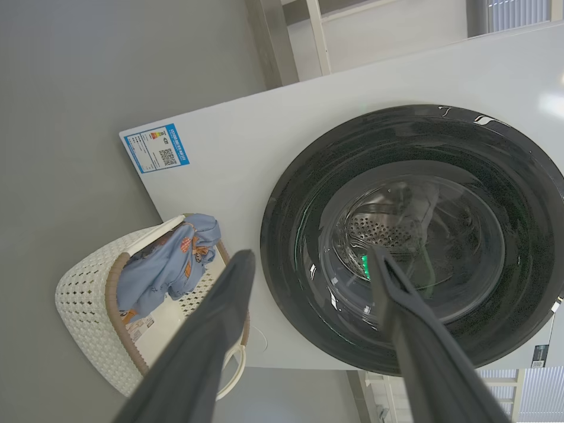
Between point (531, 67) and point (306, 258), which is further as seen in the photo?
point (306, 258)

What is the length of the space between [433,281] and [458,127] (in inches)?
11.51

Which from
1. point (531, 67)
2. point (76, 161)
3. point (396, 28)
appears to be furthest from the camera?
point (396, 28)

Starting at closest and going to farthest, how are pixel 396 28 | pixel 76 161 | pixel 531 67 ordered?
pixel 531 67, pixel 76 161, pixel 396 28

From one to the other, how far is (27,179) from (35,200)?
0.028 metres

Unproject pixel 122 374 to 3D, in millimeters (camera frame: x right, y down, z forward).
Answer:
(-200, 206, 391)

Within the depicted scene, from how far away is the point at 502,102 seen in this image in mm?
309

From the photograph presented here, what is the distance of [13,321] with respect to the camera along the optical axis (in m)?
0.367

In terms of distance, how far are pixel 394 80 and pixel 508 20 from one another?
2.821 feet

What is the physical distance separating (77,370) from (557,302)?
682 millimetres

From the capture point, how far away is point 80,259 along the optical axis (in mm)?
449

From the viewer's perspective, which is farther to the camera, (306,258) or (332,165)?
(306,258)

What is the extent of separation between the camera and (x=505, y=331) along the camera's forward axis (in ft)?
1.379

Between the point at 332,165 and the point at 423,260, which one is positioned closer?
the point at 332,165

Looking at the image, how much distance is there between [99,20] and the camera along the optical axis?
0.515 meters

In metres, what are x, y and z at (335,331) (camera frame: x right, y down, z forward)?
(0.095, 0.215, 0.517)

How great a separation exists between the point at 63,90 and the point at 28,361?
0.366 metres

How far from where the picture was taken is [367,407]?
159.6 cm

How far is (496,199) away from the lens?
1.213 feet

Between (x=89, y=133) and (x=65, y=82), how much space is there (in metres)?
0.078

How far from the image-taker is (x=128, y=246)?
14.89 inches

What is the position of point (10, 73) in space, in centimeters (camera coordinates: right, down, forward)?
(-34.7, -17.7, 39.2)

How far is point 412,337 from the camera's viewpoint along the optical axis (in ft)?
0.214
